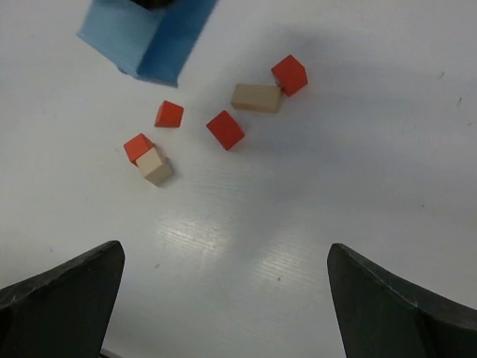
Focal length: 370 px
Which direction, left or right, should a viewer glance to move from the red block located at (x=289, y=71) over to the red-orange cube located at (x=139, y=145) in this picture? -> left
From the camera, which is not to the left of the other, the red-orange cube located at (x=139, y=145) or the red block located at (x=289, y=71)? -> the red block
